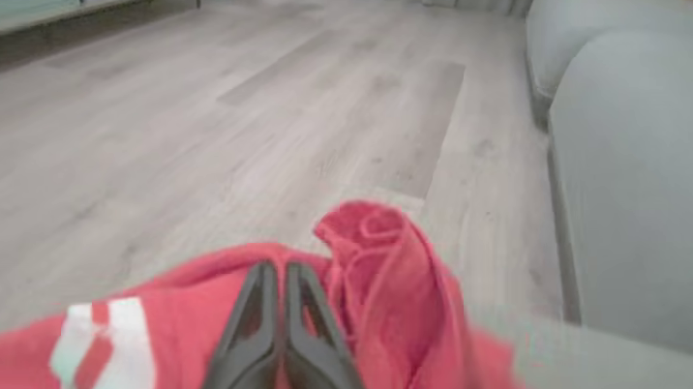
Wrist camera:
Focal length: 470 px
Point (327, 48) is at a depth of 218.7 cm.
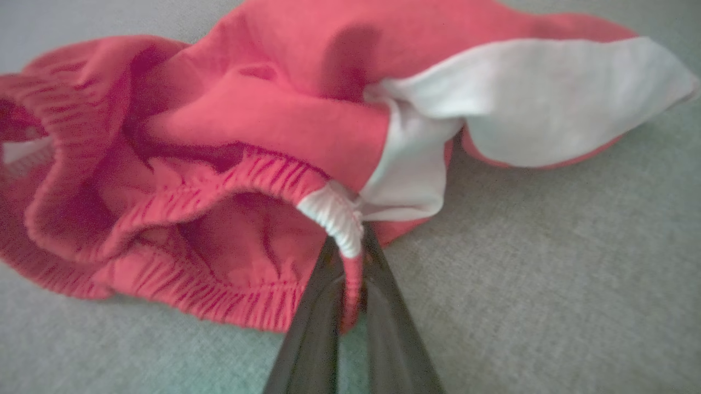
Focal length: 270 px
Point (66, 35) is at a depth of 40.1 cm.
